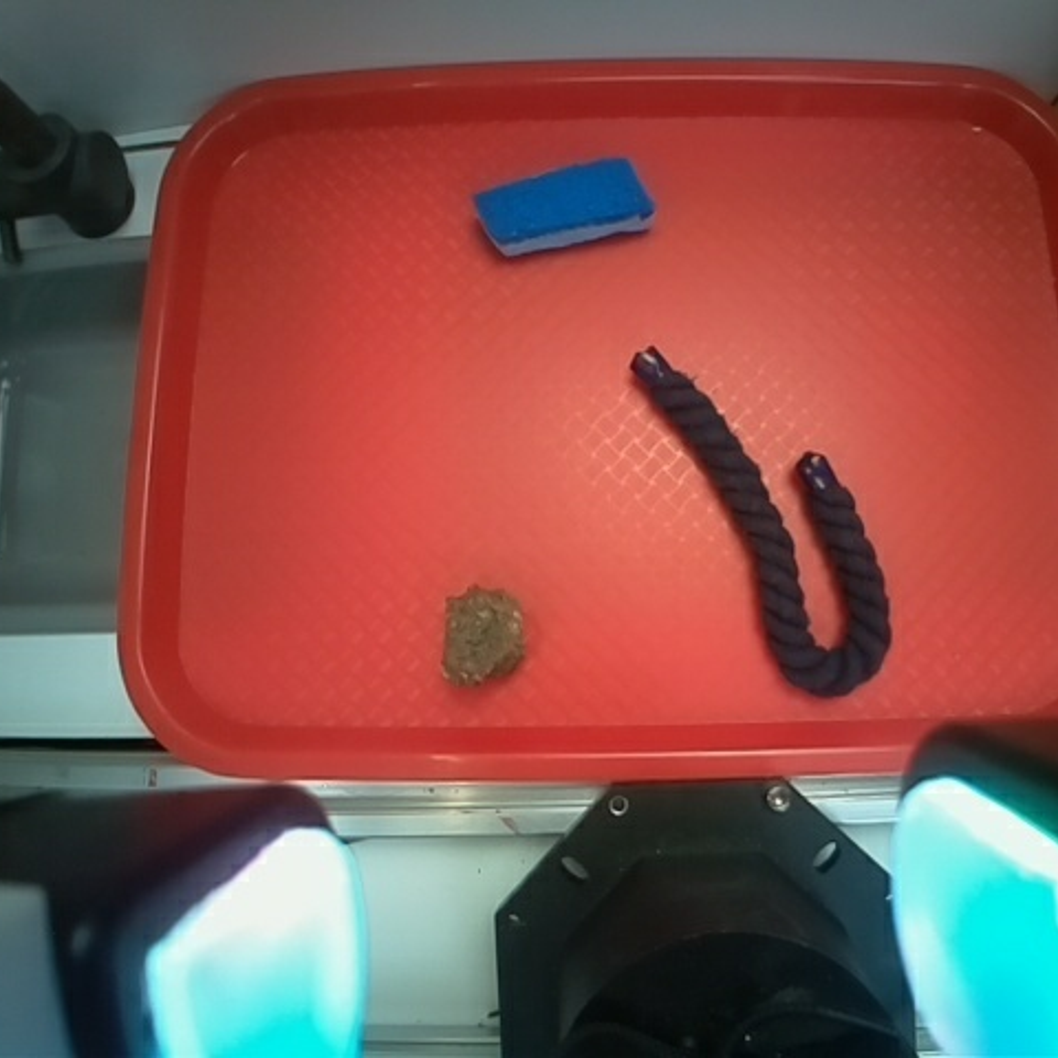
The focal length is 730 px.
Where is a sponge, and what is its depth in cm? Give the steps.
Location: (565, 203)
Opposite edges: (481, 225), (647, 189)
Size in the image = sqrt((647 - 481)**2 + (225 - 189)**2) = 170 px
True size ~ 7.2 cm
Depth = focal length * true size / size in the image = 730 * 7.2 / 170 = 30.9 cm
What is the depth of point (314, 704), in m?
0.291
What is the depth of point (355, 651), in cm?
29.3
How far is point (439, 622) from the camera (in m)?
0.295
